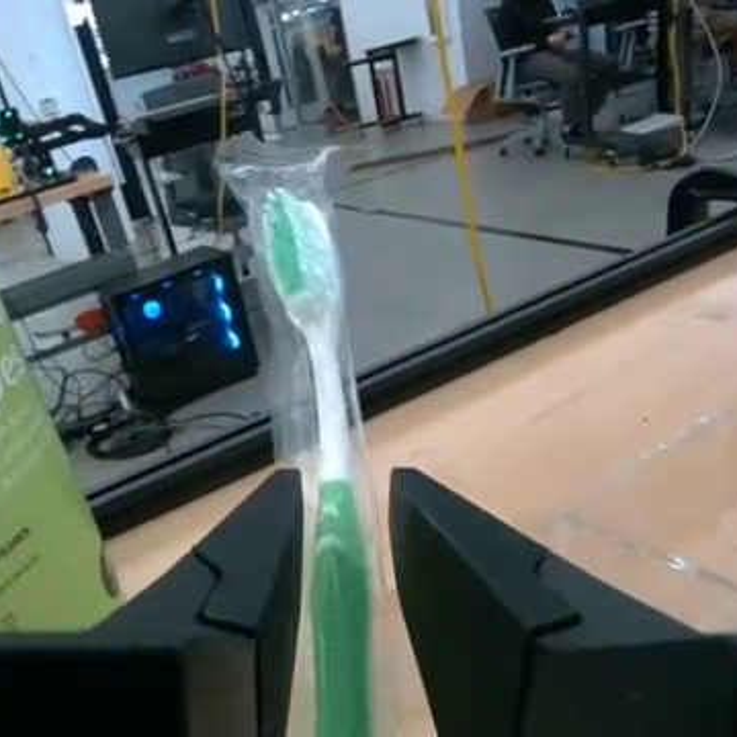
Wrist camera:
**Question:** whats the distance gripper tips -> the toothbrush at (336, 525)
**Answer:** 0.6 cm

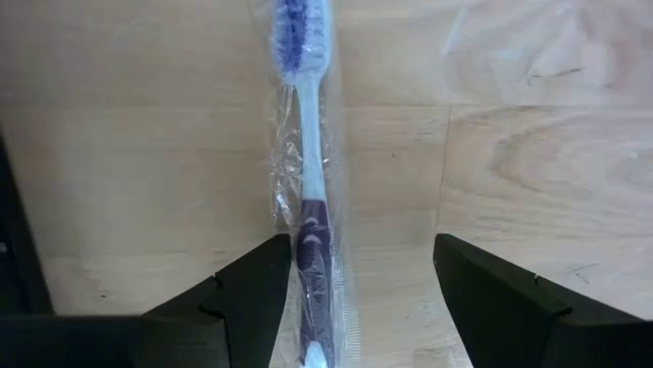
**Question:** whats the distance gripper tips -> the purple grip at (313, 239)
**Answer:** 1.9 cm

